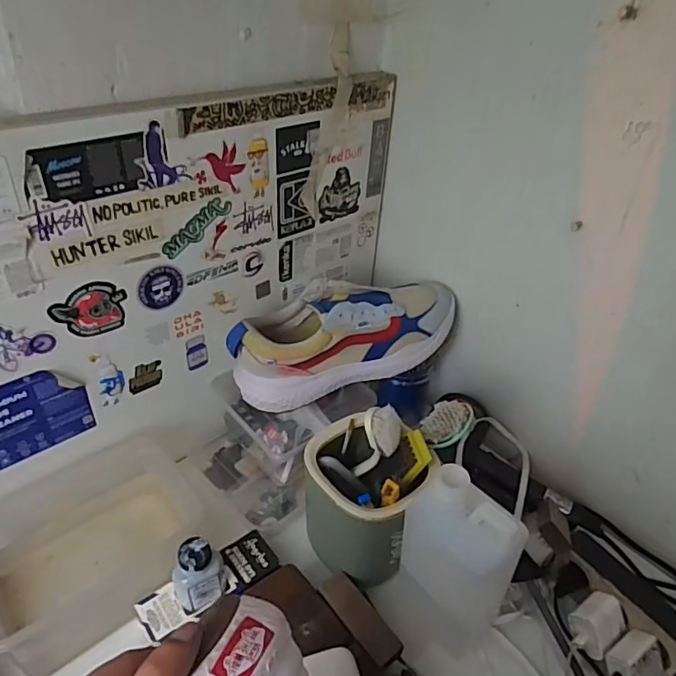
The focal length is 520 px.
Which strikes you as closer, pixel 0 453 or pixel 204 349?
pixel 0 453

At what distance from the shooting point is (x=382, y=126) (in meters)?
0.66

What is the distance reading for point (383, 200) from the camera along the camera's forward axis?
0.74 m

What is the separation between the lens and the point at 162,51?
475 mm

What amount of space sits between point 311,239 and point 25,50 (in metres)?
0.36

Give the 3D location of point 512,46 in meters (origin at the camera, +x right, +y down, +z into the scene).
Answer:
(0.179, -0.299, 0.536)

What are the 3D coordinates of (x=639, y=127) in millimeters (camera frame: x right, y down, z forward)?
(273, -190, 472)

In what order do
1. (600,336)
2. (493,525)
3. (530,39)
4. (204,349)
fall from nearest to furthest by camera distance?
(493,525) < (530,39) < (600,336) < (204,349)

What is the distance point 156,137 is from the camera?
472mm

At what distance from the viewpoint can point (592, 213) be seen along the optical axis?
53.3 cm

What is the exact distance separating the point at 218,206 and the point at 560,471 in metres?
0.54

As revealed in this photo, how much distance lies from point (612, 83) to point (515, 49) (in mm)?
111

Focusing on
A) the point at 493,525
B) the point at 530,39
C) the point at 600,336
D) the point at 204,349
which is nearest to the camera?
the point at 493,525

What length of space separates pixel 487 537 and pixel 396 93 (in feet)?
1.72

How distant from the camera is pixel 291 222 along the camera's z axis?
0.64m

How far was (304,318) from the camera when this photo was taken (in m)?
0.65

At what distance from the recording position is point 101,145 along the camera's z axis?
44.6 cm

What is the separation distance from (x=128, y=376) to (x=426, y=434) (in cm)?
33.2

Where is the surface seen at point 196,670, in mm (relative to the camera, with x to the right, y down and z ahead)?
(-56, 130, 205)

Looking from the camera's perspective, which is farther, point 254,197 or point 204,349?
point 204,349

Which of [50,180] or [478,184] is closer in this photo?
[50,180]

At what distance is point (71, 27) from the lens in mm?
415

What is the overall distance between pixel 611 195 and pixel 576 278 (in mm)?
95
